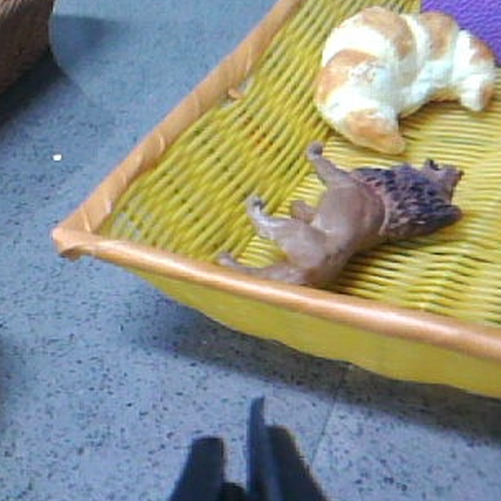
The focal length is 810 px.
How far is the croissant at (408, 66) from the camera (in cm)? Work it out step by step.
Actual size ≈ 9.4 cm
Edge pixels: (321, 112), (470, 35)
Size in the image = sqrt((470 - 321)^2 + (112 - 35)^2) = 168 px
Distance = focal length * actual size / size in the image = 810 * 9.4 / 168 = 45.3 cm
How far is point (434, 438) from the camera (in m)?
0.31
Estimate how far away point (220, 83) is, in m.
0.41
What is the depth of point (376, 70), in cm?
42.6
